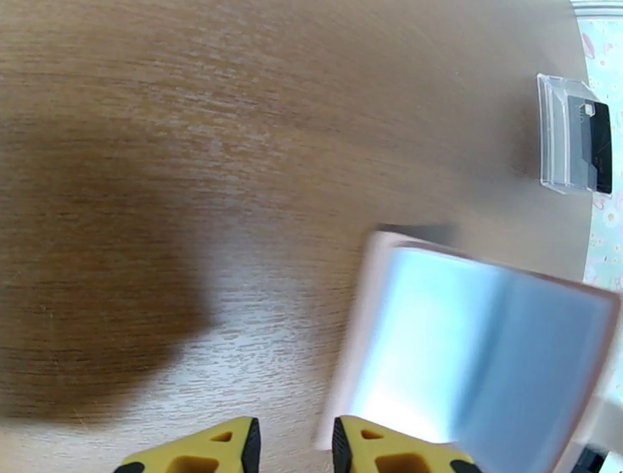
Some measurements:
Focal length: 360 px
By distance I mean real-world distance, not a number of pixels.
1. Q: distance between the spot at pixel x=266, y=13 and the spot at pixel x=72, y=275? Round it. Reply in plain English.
That's roughly 10 cm.
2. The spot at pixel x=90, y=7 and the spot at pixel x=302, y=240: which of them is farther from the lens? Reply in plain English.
That's the spot at pixel x=302, y=240.
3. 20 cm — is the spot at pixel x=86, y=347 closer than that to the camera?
yes
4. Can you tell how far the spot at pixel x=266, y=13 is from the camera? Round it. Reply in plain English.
Somewhere near 11 cm.
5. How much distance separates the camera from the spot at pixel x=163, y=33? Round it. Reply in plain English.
The camera is 9 cm from the spot at pixel x=163, y=33.
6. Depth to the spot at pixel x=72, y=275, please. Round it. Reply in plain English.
The depth is 8 cm.
